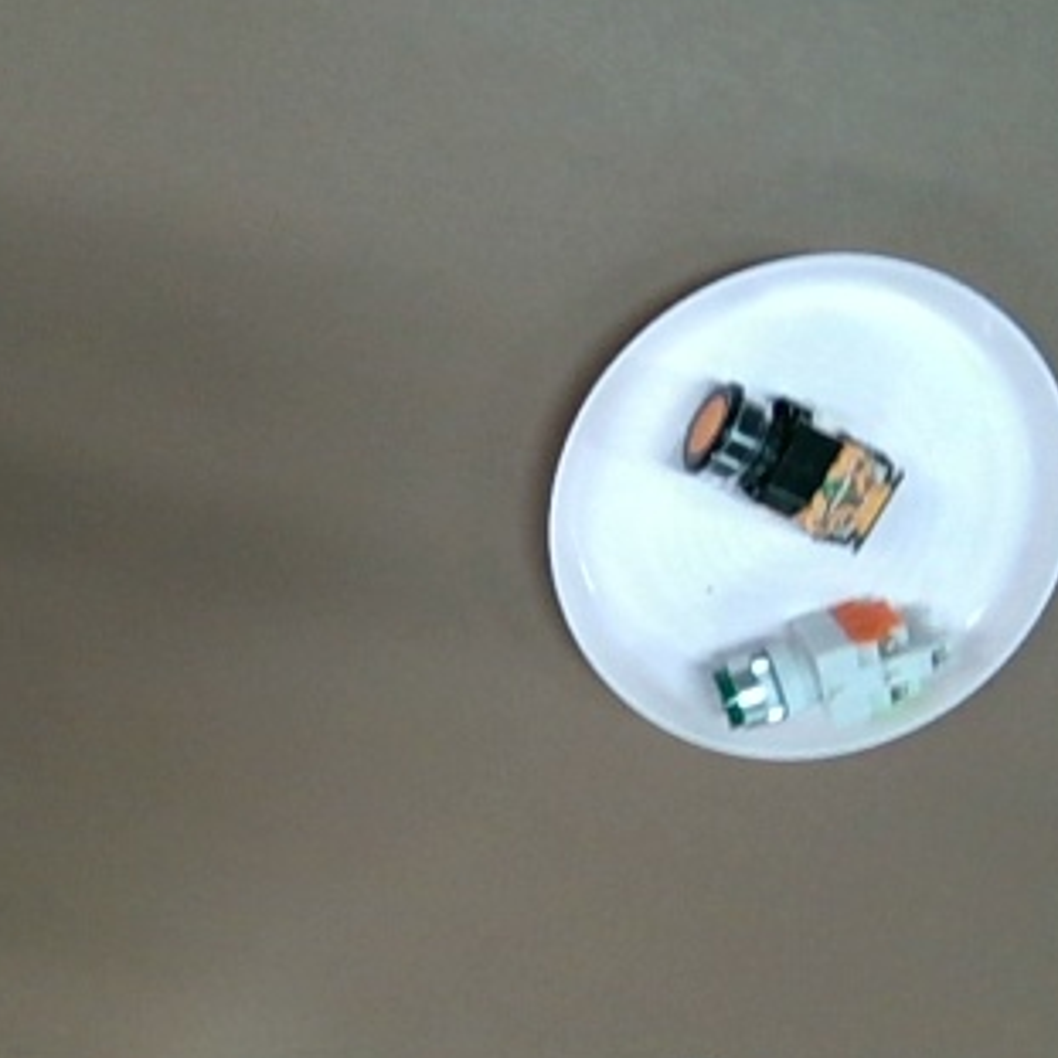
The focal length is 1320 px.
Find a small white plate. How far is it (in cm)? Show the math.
Pixel: (675, 569)
Opposite edges: (623, 698), (1005, 315)
Size in the image = √((1005 − 623)² + (698 − 315)²) = 541 px
True size ≈ 18.6 cm
Depth = focal length × true size / size in the image = 1320 × 18.6 / 541 = 45.4 cm
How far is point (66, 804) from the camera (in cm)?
53.8
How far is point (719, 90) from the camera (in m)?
0.437
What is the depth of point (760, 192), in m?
0.447
